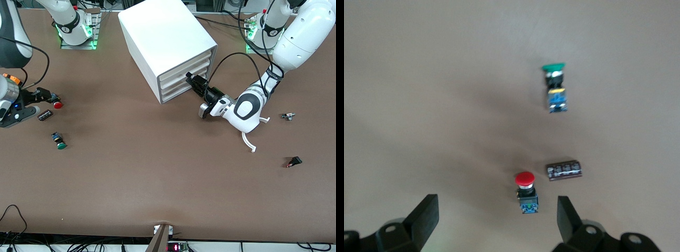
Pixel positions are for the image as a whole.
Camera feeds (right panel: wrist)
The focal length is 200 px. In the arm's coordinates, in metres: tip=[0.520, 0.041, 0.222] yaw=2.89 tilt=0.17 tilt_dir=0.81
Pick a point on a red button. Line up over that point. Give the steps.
Red button: at (525, 191)
Spot straight below the gripper: (516, 126)
Gap right in the image ≈ 0.019 m
Gap up in the image ≈ -0.122 m
Image right, in the arm's axes = (cos(yaw), sin(yaw)) = (cos(2.89), sin(2.89)) = (-0.969, 0.249)
Image up, in the arm's axes = (-sin(yaw), cos(yaw)) = (-0.249, -0.969)
Move = gap right * image right + gap up * image up = 0.019 * (-0.969, 0.249) + (-0.122) * (-0.249, -0.969) = (0.012, 0.123) m
New position = tip + move = (0.520, 0.041) + (0.012, 0.123) = (0.532, 0.164) m
Length of the move = sqrt(0.012^2 + 0.123^2) = 0.124 m
Lined up to begin with (within 0.02 m)? 0.124 >= 0.02, so no
